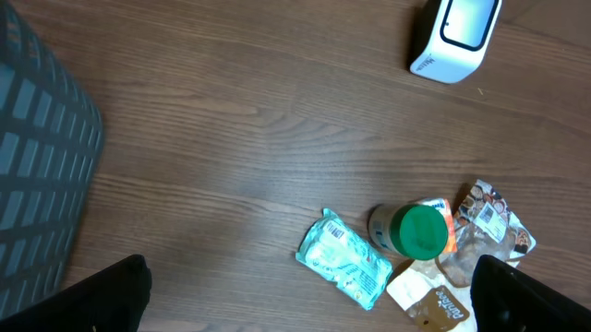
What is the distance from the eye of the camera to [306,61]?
1.432ft

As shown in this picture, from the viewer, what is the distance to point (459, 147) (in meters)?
0.476

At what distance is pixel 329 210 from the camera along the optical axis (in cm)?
41.1

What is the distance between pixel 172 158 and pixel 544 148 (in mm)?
602

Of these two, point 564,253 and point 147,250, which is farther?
point 564,253

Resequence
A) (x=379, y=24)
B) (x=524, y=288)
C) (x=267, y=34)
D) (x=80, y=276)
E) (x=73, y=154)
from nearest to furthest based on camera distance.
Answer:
1. (x=524, y=288)
2. (x=73, y=154)
3. (x=80, y=276)
4. (x=267, y=34)
5. (x=379, y=24)

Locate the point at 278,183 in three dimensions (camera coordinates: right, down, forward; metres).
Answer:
(-0.025, 0.023, 0.408)

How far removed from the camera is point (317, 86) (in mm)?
436

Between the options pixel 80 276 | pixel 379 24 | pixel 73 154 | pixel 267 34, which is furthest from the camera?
pixel 379 24

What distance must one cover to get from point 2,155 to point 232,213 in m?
0.235

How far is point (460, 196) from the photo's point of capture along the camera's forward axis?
0.466 m

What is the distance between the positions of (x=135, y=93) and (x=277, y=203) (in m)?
0.232

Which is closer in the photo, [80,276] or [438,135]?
[80,276]

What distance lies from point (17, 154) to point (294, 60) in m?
0.329

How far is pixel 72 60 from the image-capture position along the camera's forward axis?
0.371 meters

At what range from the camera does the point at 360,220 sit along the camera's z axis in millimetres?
427

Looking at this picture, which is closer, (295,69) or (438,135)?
(295,69)

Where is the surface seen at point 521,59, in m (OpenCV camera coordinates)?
(0.395, -0.190, 0.523)

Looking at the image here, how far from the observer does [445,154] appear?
0.469 m

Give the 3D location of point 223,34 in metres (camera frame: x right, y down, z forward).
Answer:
(-0.103, -0.184, 0.415)

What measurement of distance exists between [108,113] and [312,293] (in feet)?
1.152

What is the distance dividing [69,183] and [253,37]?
289 mm

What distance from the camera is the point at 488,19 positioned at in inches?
16.37
